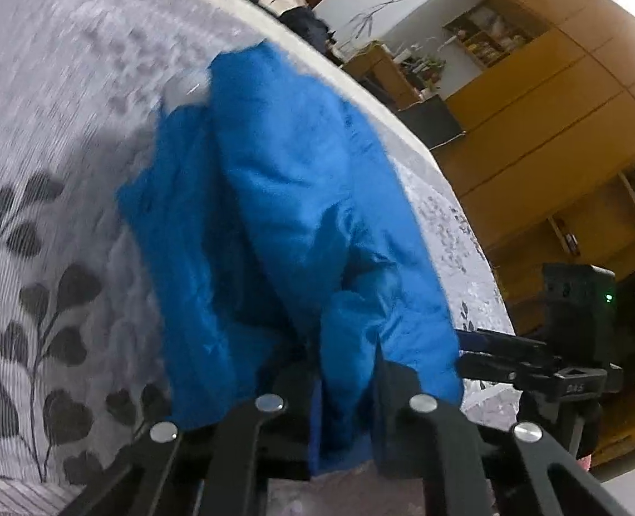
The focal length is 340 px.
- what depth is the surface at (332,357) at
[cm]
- Its depth is about 9.5 centimetres.
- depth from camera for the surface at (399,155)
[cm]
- I'd say 68.3 centimetres.
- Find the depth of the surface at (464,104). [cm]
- The surface at (464,104) sits about 203.9 centimetres away.
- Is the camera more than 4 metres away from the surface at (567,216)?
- no
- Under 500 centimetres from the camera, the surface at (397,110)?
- yes
